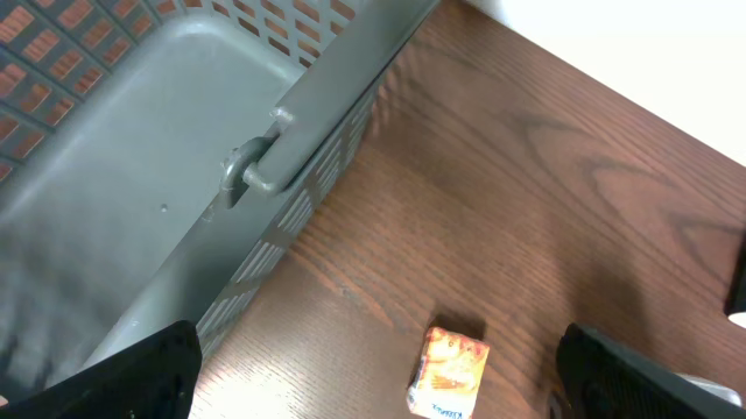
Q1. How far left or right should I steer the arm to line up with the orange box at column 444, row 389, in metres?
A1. 0.058 m right

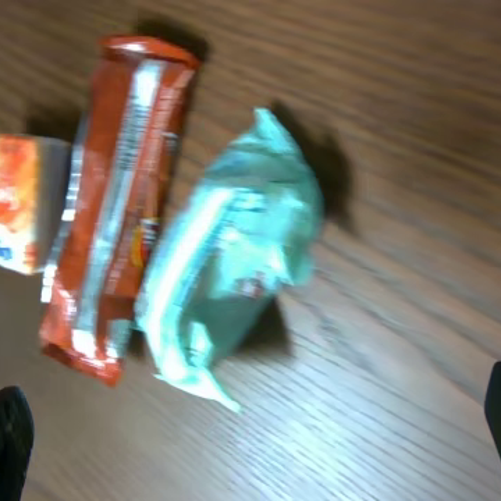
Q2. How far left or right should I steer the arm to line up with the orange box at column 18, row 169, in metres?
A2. 0.119 m left

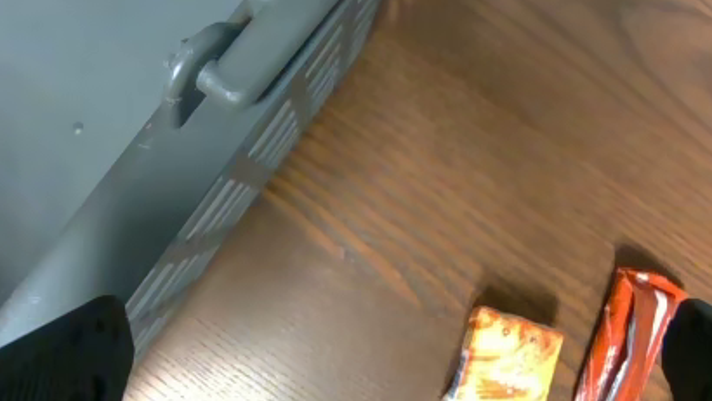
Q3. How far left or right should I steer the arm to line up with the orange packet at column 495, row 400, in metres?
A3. 0.059 m right

